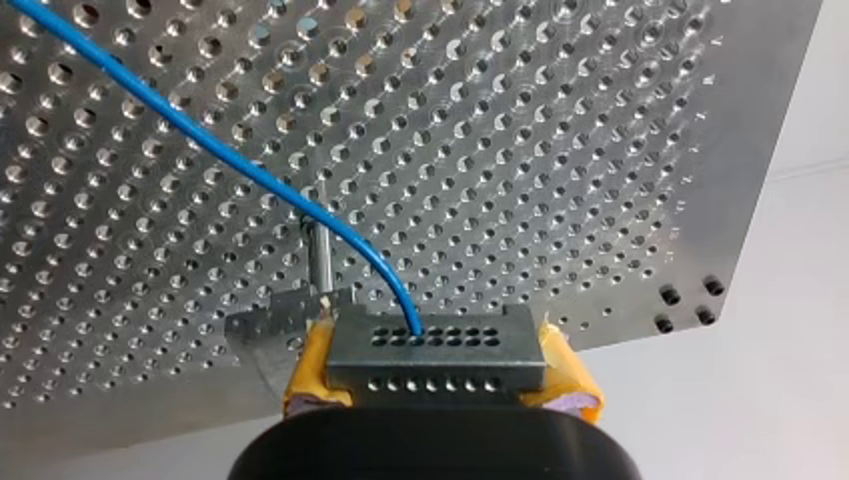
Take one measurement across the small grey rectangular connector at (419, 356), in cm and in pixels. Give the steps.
Real size ≈ 4.3 cm
Edges: (329, 356), (541, 356)
Size in the image = 541 - 329 = 212 px
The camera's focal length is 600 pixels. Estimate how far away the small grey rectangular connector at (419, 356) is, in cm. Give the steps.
Depth = focal length × real size / size in the image = 600 × 4.3 / 212 = 12.2 cm
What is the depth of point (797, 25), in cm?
28.5
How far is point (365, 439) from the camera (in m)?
0.09
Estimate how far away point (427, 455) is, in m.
0.08
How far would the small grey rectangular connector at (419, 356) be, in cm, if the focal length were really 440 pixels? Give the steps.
Depth = focal length × real size / size in the image = 440 × 4.3 / 212 = 8.9 cm
